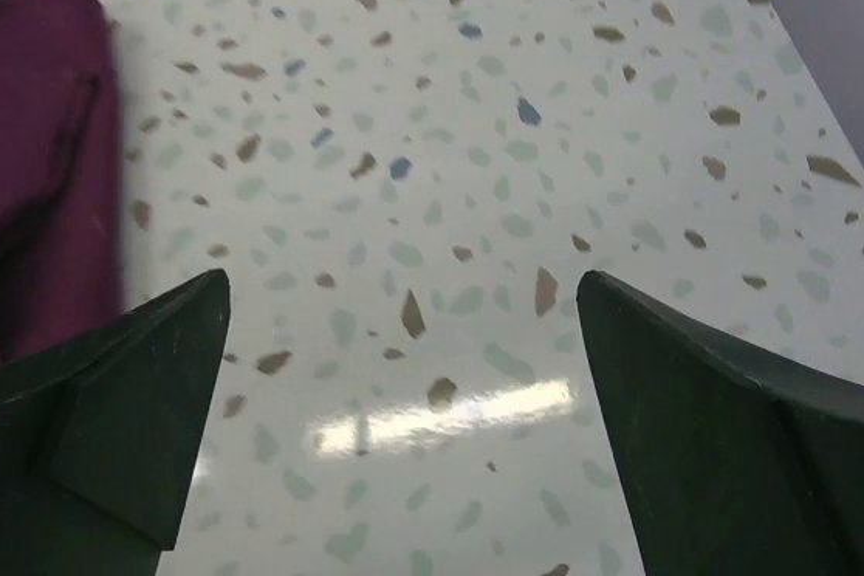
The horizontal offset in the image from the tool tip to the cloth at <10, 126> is nine inches left.
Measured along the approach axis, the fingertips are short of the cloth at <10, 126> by seven inches.
